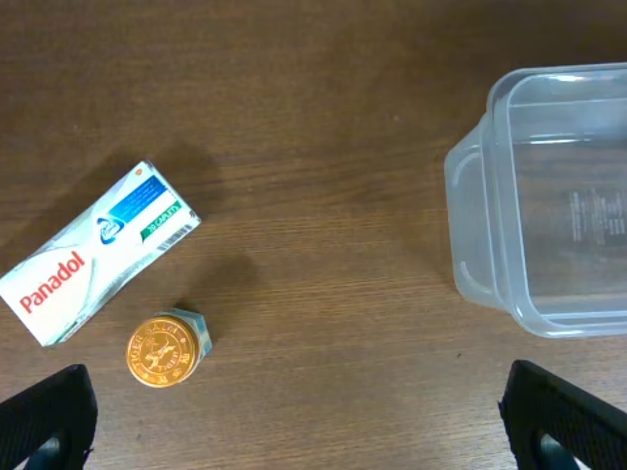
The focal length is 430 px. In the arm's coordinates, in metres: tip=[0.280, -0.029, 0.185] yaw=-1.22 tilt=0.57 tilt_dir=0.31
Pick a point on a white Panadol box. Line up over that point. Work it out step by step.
White Panadol box: pixel (59, 286)
Where the gripper would land: (293, 318)
Error right in the picture ≈ -0.141 m
Error up in the picture ≈ 0.021 m
Picture right, in the arm's axes = (cos(yaw), sin(yaw)) = (cos(-1.22), sin(-1.22)) = (0.344, -0.939)
Picture up, in the arm's axes = (-sin(yaw), cos(yaw)) = (0.939, 0.344)
Move = error right × picture right + error up × picture up = -0.141 × (0.344, -0.939) + 0.021 × (0.939, 0.344) = (-0.029, 0.140) m
Target = tip + move = (0.280, -0.029) + (-0.029, 0.140) = (0.251, 0.111) m
Distance to move = √((-0.029)² + 0.140²) = 0.143 m
Already lined up (within 0.02 m)? 0.143 ≥ 0.02, so no
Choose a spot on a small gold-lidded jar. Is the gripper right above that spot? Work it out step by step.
Small gold-lidded jar: pixel (169, 345)
Where the gripper would land: (293, 318)
Error right in the picture ≈ -0.069 m
Error up in the picture ≈ -0.011 m
Picture right, in the arm's axes = (cos(yaw), sin(yaw)) = (cos(-1.22), sin(-1.22)) = (0.344, -0.939)
Picture up, in the arm's axes = (-sin(yaw), cos(yaw)) = (0.939, 0.344)
Move = error right × picture right + error up × picture up = -0.069 × (0.344, -0.939) + (-0.011) × (0.939, 0.344) = (-0.034, 0.061) m
Target = tip + move = (0.280, -0.029) + (-0.034, 0.061) = (0.246, 0.032) m
Distance to move = √((-0.034)² + 0.061²) = 0.070 m
Lined up (within 0.02 m)? 0.070 ≥ 0.02, so no
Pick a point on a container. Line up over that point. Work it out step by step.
Container: pixel (584, 209)
Where the gripper would land: (293, 318)
Error right in the picture ≈ 0.211 m
Error up in the picture ≈ 0.079 m
Picture right, in the arm's axes = (cos(yaw), sin(yaw)) = (cos(-1.22), sin(-1.22)) = (0.344, -0.939)
Picture up, in the arm's axes = (-sin(yaw), cos(yaw)) = (0.939, 0.344)
Move = error right × picture right + error up × picture up = 0.211 × (0.344, -0.939) + 0.079 × (0.939, 0.344) = (0.147, -0.171) m
Target = tip + move = (0.280, -0.029) + (0.147, -0.171) = (0.427, -0.200) m
Distance to move = √(0.147² + (-0.171)²) = 0.225 m
Already lined up (within 0.02 m)? 0.225 ≥ 0.02, so no
